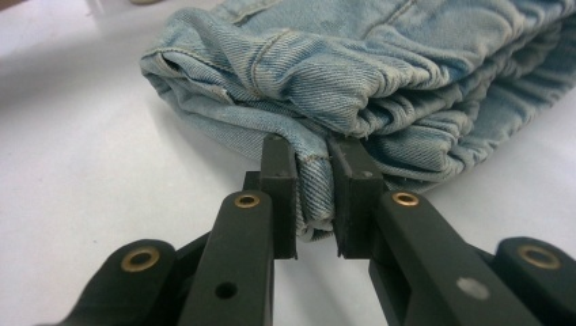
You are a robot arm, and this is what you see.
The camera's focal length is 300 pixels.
The hem at pixel 313,190 appears at a camera distance of 91 mm.
Point 537,234 appears at a camera distance of 119 mm.
A straight line from point 148,181 to the hem at pixel 313,190 would be 107 mm long.
Point 515,16 has a depth from the camera of 99 mm.
The direct distance between point 245,124 and point 515,16 works out to 99 mm.
Relative to the camera, point 124,181 sits at a depth of 161 mm.
Of point 329,31 and point 148,181, nearest the camera position is point 329,31.
